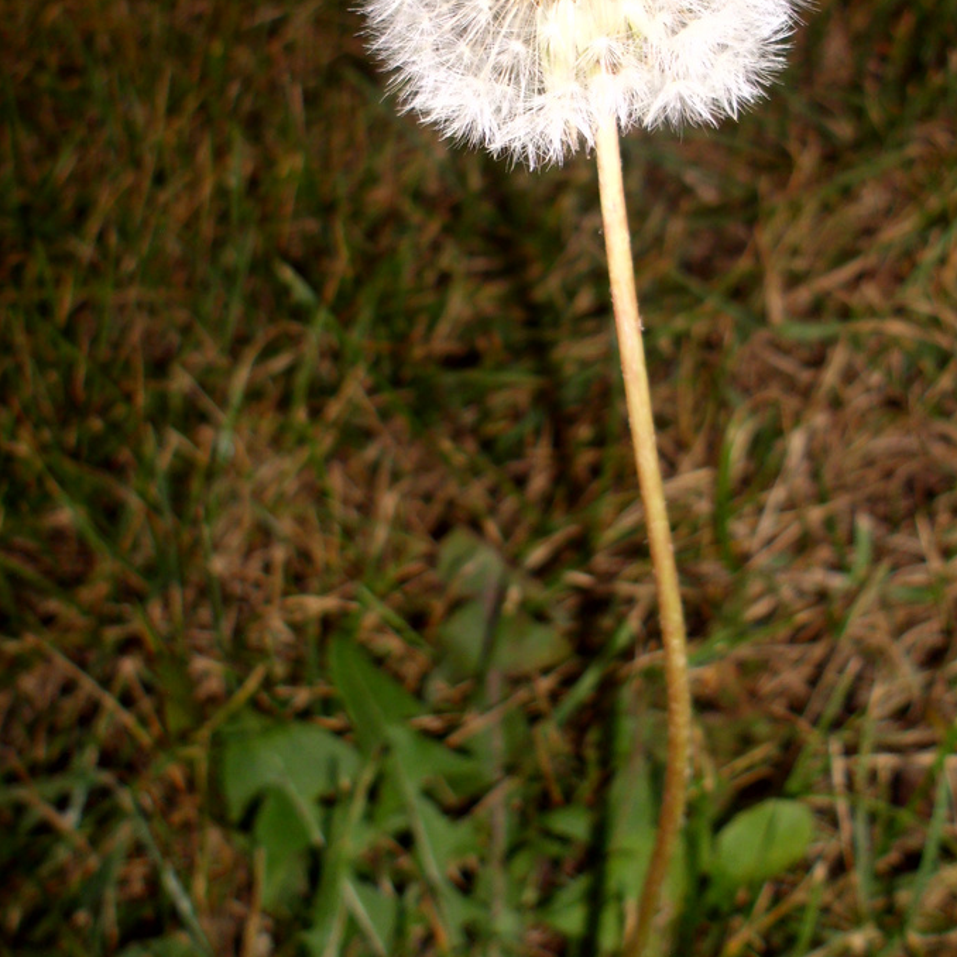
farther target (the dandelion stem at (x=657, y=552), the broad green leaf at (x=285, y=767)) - The broad green leaf.
